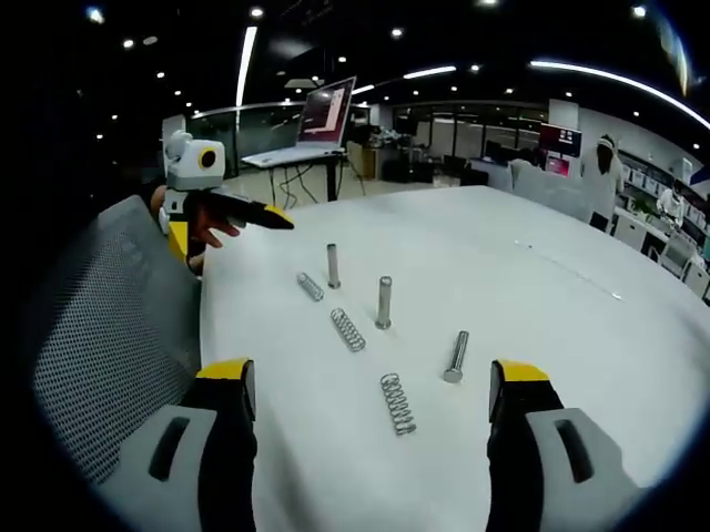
For the spot at (530, 137) and the spot at (275, 165), which is farther from the camera? The spot at (530, 137) is further.
Is the spot at (399, 161) or is the spot at (405, 229) the farther one from the camera? I think the spot at (399, 161).
Estimate the distance between the camera and the spot at (272, 314). About 255mm from the camera.
How far apart, point to point, are the spot at (405, 229) and the spot at (399, 161)? Close to 4790mm.
What's the length of the vector from the spot at (456, 262) to the spot at (500, 103)? Somewhere around 5122mm.
Let me check the distance from the spot at (272, 314) to the spot at (275, 165). I get 454mm.
How much distance separates the camera from the spot at (456, 262)? 363mm from the camera.
